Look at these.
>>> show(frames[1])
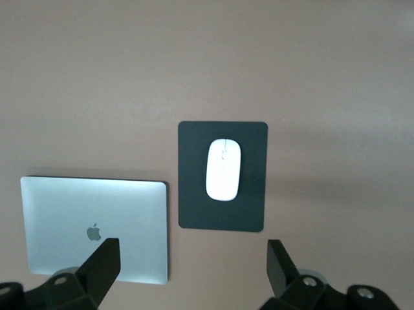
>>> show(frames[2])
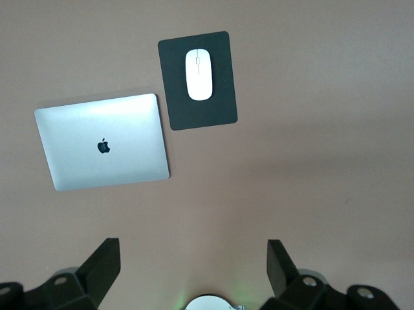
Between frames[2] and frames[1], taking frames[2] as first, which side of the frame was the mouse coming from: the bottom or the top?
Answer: the top
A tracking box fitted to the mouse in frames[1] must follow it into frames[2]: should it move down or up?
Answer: up
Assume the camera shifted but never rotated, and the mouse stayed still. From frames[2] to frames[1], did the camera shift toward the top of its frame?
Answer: yes
